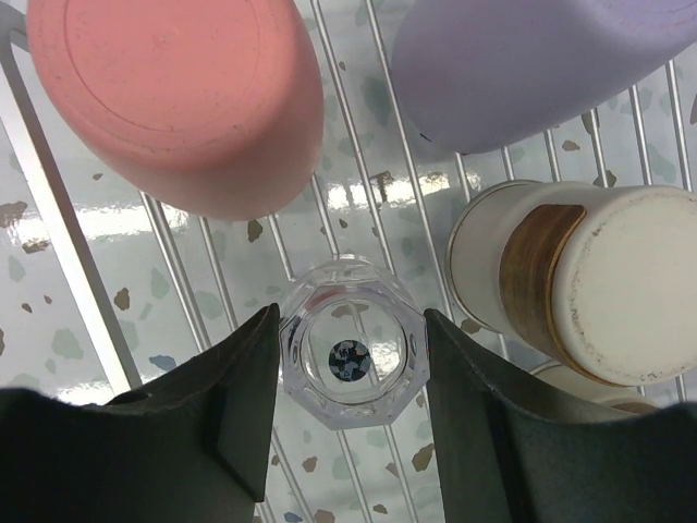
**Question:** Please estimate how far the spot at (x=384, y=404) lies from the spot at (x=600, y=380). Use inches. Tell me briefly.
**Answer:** About 2.8 inches apart.

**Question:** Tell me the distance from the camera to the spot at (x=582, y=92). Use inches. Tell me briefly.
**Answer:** Maybe 4.7 inches.

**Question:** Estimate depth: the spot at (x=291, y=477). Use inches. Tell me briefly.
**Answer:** Close to 10.4 inches.

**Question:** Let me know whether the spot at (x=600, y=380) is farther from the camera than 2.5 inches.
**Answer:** yes

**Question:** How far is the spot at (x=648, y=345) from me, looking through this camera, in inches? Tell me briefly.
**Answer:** About 5.3 inches from the camera.

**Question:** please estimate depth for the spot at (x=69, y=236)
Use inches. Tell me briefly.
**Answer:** 5.5 inches.

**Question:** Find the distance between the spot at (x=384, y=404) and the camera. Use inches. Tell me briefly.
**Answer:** 5.4 inches.

